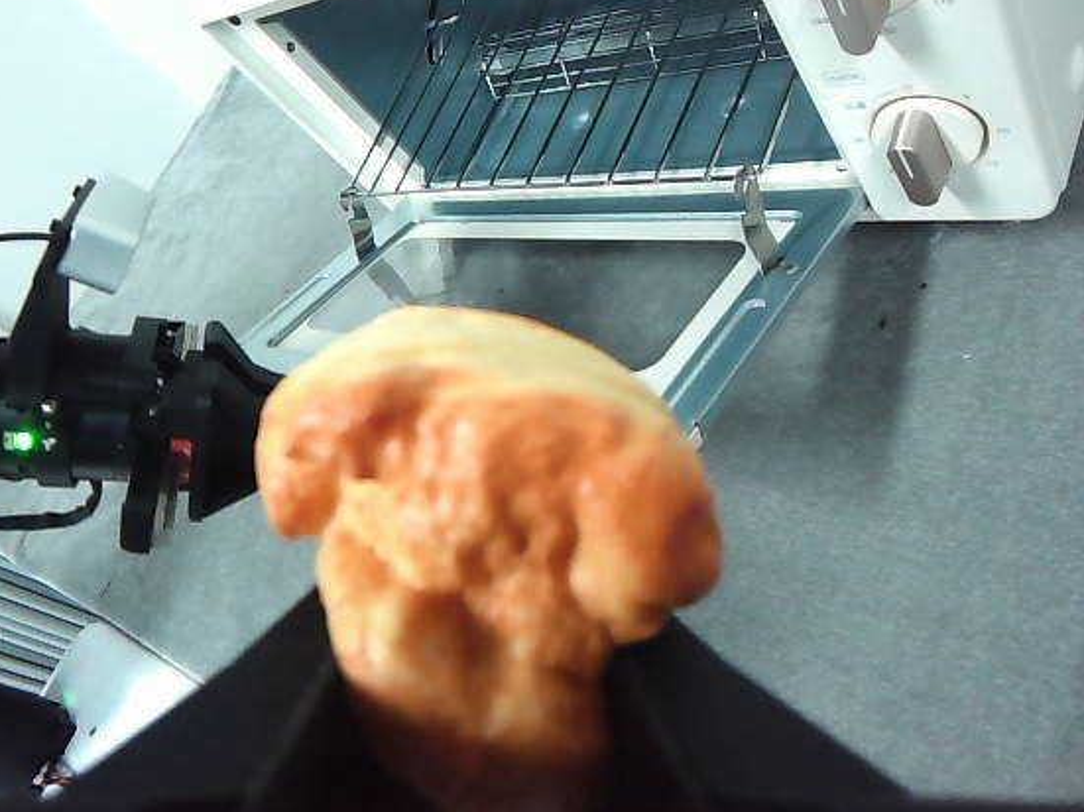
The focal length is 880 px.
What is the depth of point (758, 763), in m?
0.069
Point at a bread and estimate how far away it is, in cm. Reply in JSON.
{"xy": [486, 525], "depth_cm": 7.8}
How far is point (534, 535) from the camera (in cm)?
7.9
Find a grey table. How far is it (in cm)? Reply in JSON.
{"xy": [929, 525], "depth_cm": 31.5}
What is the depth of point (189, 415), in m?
0.343
